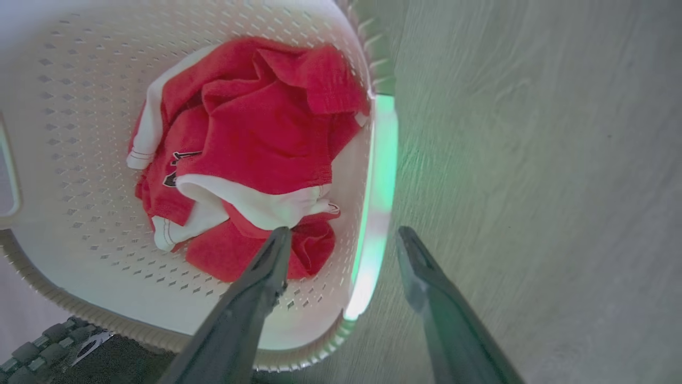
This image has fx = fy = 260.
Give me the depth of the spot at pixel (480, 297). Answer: approx. 28.5 centimetres
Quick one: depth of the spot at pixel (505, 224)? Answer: approx. 25.8 centimetres
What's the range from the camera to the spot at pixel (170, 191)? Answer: approx. 22.2 centimetres
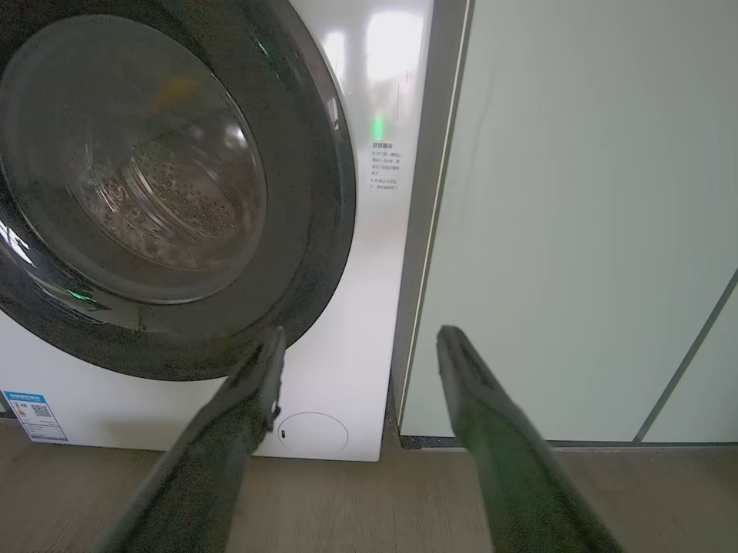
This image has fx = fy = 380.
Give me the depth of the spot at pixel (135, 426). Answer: approx. 58.0 centimetres
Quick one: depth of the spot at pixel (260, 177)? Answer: approx. 39.3 centimetres
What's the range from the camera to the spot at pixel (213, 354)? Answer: approx. 46.2 centimetres
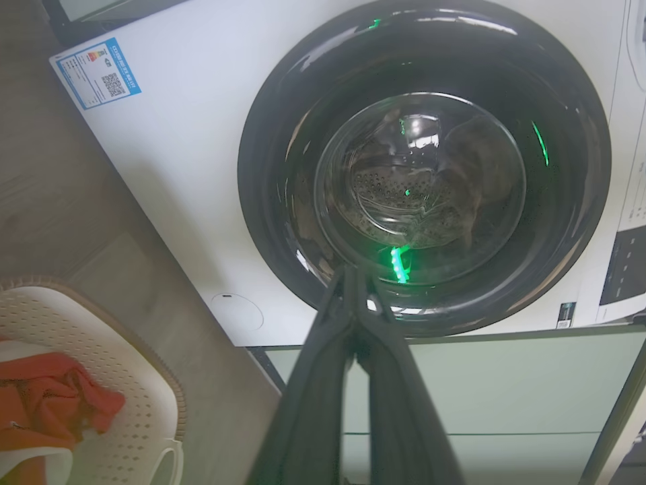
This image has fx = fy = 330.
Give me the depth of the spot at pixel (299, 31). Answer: approx. 37.5 centimetres
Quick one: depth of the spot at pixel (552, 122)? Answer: approx. 33.8 centimetres
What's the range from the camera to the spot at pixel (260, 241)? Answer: approx. 51.8 centimetres
